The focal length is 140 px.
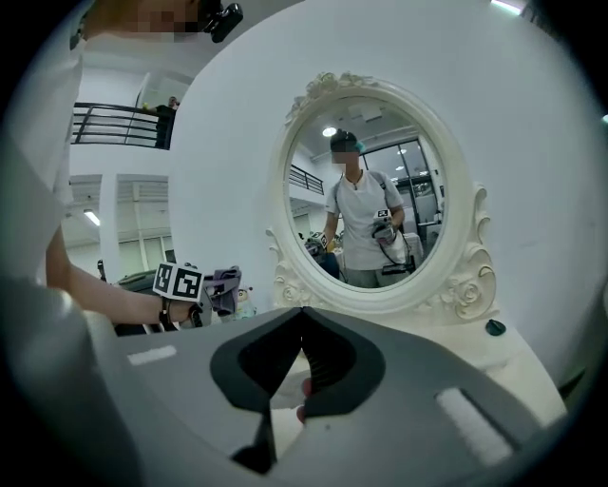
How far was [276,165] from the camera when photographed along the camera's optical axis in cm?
43.3

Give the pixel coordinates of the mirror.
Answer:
[366, 195]

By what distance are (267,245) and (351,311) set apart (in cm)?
34.4

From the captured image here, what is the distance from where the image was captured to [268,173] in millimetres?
453

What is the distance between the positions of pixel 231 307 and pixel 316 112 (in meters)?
0.626

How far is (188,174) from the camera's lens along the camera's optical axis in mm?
868

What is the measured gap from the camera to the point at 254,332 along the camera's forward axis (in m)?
0.067

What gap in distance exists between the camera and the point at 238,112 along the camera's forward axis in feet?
1.691

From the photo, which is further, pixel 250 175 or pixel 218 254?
pixel 218 254

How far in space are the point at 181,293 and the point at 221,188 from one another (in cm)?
56.0

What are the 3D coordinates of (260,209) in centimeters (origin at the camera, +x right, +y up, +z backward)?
(-15.5, 10.7, -49.5)

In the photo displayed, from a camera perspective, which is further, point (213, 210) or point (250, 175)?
point (213, 210)

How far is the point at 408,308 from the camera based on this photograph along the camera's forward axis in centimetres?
28.9

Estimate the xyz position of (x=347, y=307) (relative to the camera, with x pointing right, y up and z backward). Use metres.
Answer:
(0.119, -0.189, -0.370)

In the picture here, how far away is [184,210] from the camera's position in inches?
37.15

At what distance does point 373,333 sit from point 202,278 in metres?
0.303

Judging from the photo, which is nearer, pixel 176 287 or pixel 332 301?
pixel 176 287

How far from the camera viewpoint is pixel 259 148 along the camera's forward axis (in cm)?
46.8
